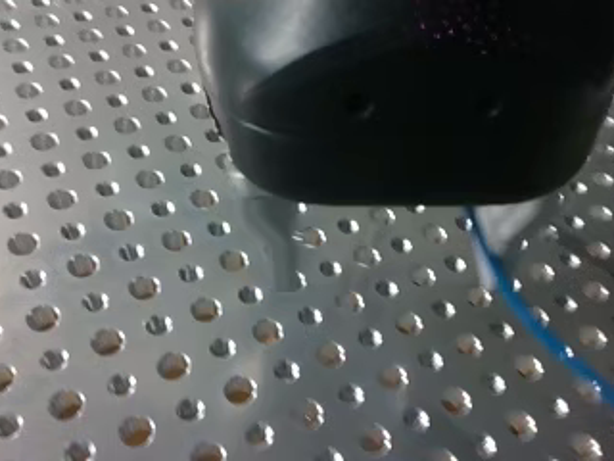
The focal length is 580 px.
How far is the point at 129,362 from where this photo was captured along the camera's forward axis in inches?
6.58

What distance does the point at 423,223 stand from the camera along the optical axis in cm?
21.1

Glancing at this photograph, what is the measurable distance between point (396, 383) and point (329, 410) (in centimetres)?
2.2

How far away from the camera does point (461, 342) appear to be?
0.599 ft

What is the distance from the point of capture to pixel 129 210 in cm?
19.9

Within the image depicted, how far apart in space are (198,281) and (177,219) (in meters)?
0.03

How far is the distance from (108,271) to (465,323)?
11.4cm

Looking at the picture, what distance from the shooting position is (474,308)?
0.627 ft

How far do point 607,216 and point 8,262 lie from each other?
21.4cm

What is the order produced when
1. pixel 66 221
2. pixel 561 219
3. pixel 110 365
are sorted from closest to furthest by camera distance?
1. pixel 110 365
2. pixel 66 221
3. pixel 561 219

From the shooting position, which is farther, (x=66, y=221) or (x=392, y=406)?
(x=66, y=221)

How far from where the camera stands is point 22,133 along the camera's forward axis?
0.703 feet

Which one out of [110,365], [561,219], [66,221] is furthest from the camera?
[561,219]

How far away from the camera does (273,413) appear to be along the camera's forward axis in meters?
0.16

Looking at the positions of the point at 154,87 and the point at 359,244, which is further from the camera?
the point at 154,87

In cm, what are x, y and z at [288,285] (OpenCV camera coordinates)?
(-0.6, 1.8, 18.9)

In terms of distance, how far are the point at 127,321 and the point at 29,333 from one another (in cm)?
2.6

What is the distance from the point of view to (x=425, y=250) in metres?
0.20

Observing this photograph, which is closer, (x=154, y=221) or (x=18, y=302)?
(x=18, y=302)

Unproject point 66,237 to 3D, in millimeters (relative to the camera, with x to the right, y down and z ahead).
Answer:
(-76, 2, 191)

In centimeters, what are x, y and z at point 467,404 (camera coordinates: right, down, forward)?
(4.8, 5.2, 17.0)

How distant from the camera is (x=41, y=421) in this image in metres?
0.15

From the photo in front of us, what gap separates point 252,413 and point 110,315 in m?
0.05
